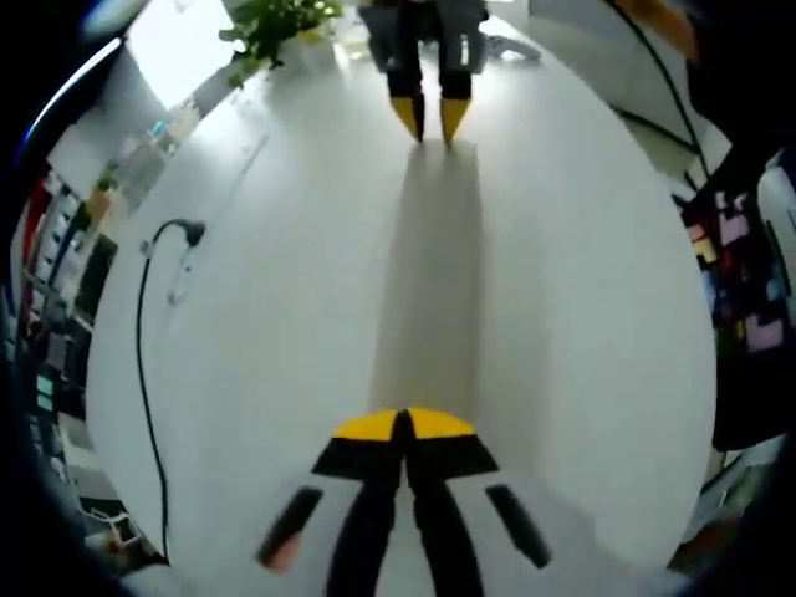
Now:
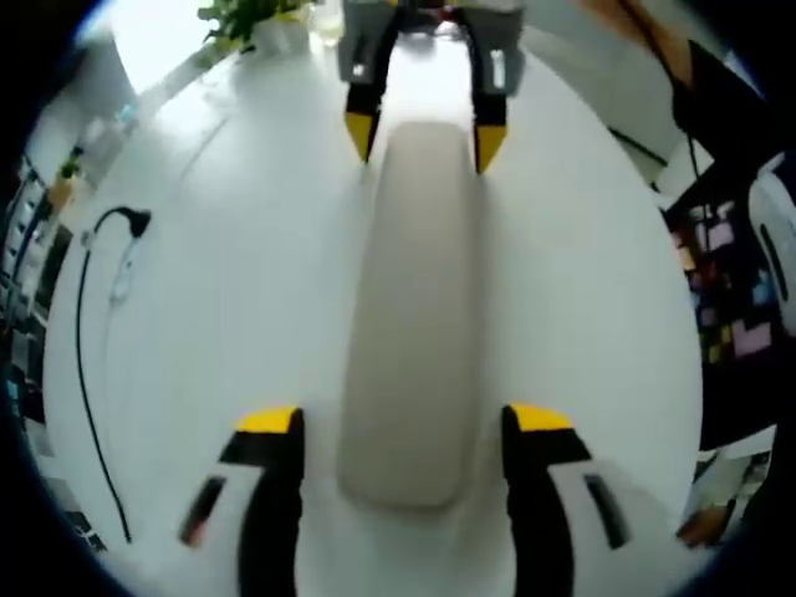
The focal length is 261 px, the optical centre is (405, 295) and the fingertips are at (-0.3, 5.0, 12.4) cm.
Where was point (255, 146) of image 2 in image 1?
[296, 160]
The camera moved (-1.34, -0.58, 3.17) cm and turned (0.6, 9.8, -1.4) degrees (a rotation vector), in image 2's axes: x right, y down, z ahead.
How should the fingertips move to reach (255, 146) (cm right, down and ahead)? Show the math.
Match in image 1: (296, 160)
Lens distortion: too large to triangulate
Estimated depth ≈ 20.4 cm
Right of the camera ≈ -15.5 cm
Down from the camera ≈ -15.4 cm
From the fingertips = (right, down, depth) - fingertips = (-15.5, -15.4, 20.4) - (-0.3, 5.0, 12.4) = (-15.2, -20.4, 8.0) cm
Would the fingertips close on that exact spot? no
